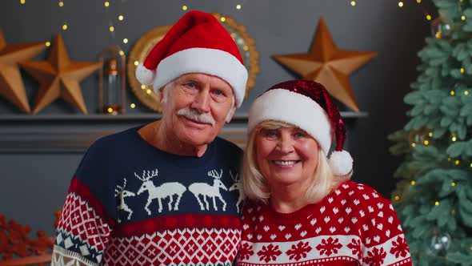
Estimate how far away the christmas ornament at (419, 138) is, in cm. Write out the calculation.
Edges: (408, 136), (432, 136)
Physical size ~ 13.2 cm
Size in the image = 432 - 408 = 24 px
Focal length ~ 590 px
Distance = focal length * physical size / size in the image = 590 * 13.2 / 24 = 324.5 cm
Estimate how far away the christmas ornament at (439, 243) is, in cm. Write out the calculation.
Edges: (441, 231), (436, 256)
Physical size ~ 12.9 cm
Size in the image = sqrt((441 - 436)**2 + (256 - 231)**2) = 25 px
Distance = focal length * physical size / size in the image = 590 * 12.9 / 25 = 304.4 cm
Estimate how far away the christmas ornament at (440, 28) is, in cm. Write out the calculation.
Edges: (439, 16), (439, 38)
Physical size ~ 11.5 cm
Size in the image = 38 - 16 = 22 px
Distance = focal length * physical size / size in the image = 590 * 11.5 / 22 = 308.4 cm
